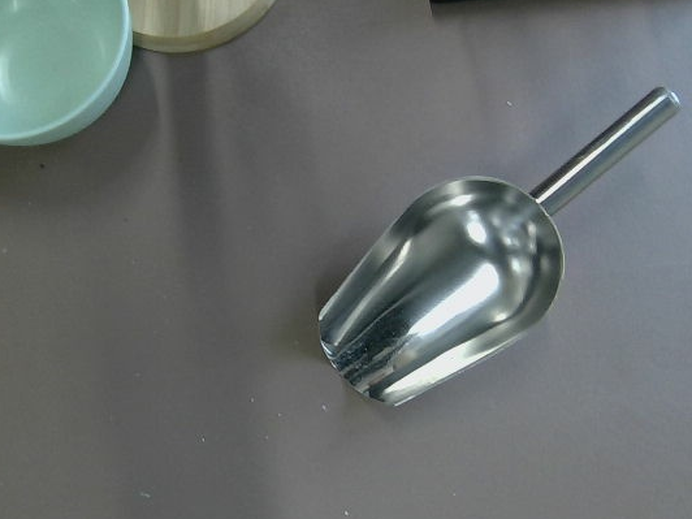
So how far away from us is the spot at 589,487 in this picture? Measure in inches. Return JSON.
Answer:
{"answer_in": 14.2}
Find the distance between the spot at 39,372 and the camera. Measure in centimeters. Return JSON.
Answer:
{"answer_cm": 35.8}
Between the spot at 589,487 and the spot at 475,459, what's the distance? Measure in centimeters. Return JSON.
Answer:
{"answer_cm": 7.0}
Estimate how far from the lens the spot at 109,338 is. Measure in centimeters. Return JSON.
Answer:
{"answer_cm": 36.2}
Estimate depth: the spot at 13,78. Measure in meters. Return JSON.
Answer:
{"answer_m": 0.372}
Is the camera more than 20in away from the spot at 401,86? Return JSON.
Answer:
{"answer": false}
